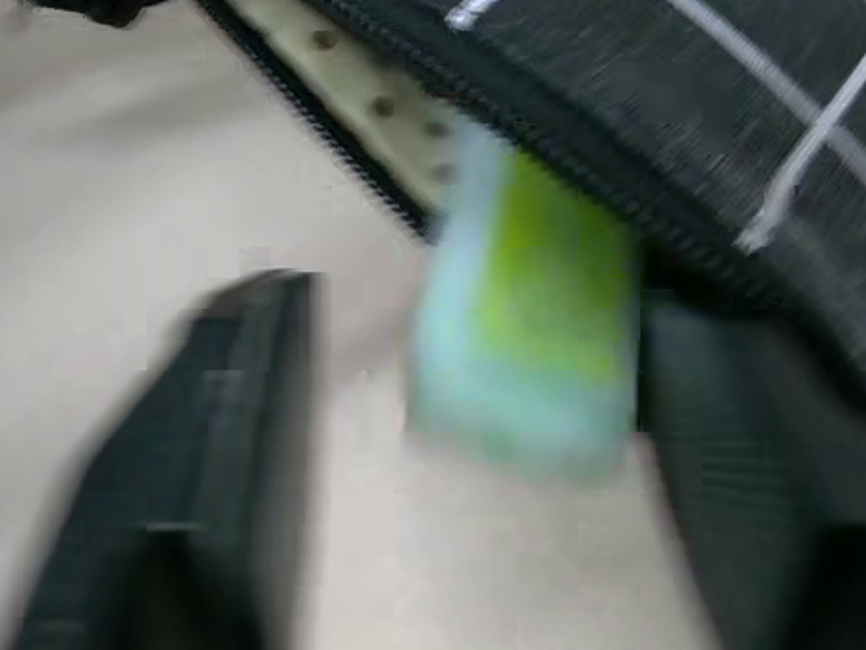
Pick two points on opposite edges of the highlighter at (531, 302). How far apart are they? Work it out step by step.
Real size ≈ 2.5 cm
Edges: (426, 279), (639, 326)
Apparent size = √((639 - 426)² + (326 - 279)²) = 218 px
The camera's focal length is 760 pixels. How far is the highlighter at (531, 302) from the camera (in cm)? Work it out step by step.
Distance from the camera = focal length · real size / apparent size = 760 · 2.5 / 218 = 8.7 cm
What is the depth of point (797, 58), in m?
0.096
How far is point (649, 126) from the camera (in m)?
0.081
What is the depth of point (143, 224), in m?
0.195
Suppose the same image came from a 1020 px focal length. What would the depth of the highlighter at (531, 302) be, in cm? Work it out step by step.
Distance from the camera = focal length · real size / apparent size = 1020 · 2.5 / 218 = 11.7 cm
